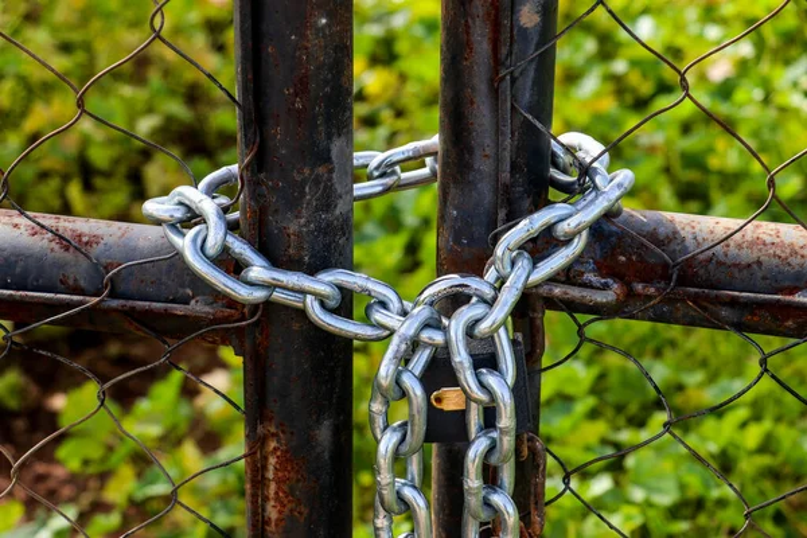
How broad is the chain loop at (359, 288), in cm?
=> 3.2 cm
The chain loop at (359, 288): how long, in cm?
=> 4.6 cm
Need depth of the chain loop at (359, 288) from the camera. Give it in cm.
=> 82.7 cm
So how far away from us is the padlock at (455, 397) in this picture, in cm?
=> 82.5 cm
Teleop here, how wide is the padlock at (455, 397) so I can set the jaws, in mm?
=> 51 mm
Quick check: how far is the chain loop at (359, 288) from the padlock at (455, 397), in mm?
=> 69 mm
